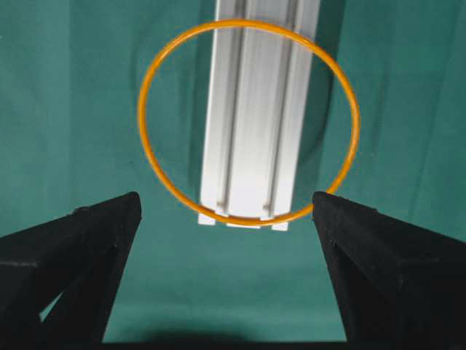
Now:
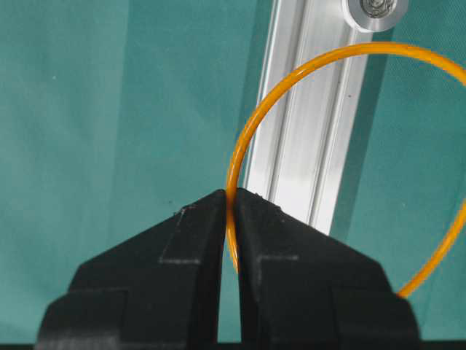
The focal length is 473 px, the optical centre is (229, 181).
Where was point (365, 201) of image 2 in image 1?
[332, 153]
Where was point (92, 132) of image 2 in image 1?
[45, 92]
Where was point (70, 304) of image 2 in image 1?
on the gripper
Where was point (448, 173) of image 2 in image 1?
[417, 121]
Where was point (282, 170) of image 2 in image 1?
[240, 122]
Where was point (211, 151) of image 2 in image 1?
[170, 107]
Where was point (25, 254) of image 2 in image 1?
out of view
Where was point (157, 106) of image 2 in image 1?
[110, 62]
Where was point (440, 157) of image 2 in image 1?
[408, 103]
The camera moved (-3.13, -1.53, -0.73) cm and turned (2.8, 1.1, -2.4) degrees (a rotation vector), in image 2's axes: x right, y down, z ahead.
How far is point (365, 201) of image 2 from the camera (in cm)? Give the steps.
In image 1: (332, 153)
Lens distortion: small
Corrected for the turn = (332, 153) rotated by (-2.8, -1.1, 2.4) degrees = (323, 180)
Disparity in x = 323 − 365 = -42 px
Pixels from centre = 323 − 229 = 94 px
Depth = (focal length × move right − pixels from centre × move ahead) ÷ disparity = (473 × (-3.13) − 94 × (-0.73)) ÷ (-42) = (-1480.49 − (-68.62)) ÷ (-42) = -1411.87 ÷ (-42) = 33.6 cm
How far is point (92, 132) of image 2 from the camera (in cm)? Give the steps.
In image 1: (45, 92)
Lens distortion: small
Corrected for the turn = (45, 92) rotated by (-2.8, -1.1, 2.4) degrees = (39, 107)
Disparity in x = 39 − 92 = -53 px
Pixels from centre = 39 − 229 = -190 px
Depth = (focal length × move right − pixels from centre × move ahead) ÷ disparity = (473 × (-3.13) − (-190) × (-0.73)) ÷ (-53) = (-1480.49 − 138.7) ÷ (-53) = -1619.19 ÷ (-53) = 30.6 cm
